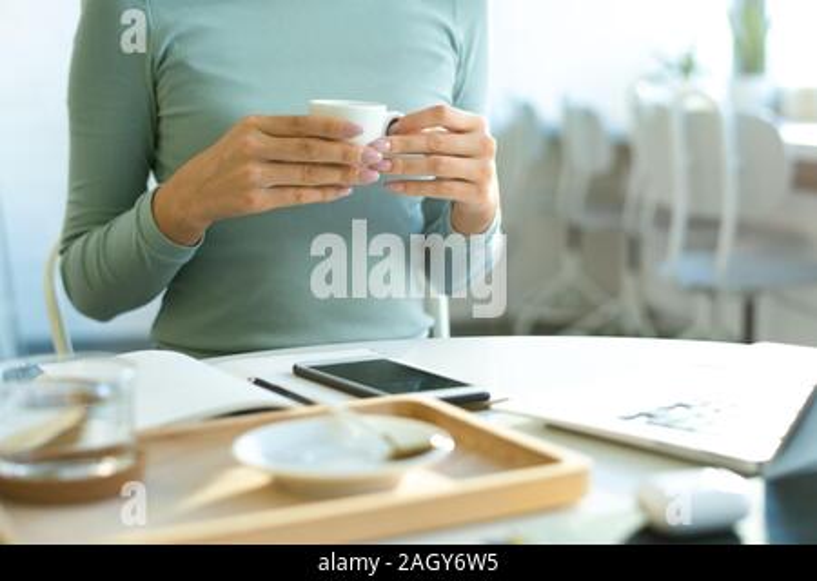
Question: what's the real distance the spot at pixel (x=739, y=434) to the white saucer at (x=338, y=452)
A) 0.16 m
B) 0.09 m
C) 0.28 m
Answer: C

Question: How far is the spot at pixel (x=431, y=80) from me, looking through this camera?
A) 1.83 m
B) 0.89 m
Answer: A

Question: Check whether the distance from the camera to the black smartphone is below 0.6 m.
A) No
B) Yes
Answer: A

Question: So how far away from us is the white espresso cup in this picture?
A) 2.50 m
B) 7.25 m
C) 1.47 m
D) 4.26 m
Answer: C

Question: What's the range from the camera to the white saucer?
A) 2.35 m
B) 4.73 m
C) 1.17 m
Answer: C

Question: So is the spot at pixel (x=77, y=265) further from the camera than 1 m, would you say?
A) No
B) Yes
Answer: B

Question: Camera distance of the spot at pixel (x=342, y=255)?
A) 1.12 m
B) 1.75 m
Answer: B

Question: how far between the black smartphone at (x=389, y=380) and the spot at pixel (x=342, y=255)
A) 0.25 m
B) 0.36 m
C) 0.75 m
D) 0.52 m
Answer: B

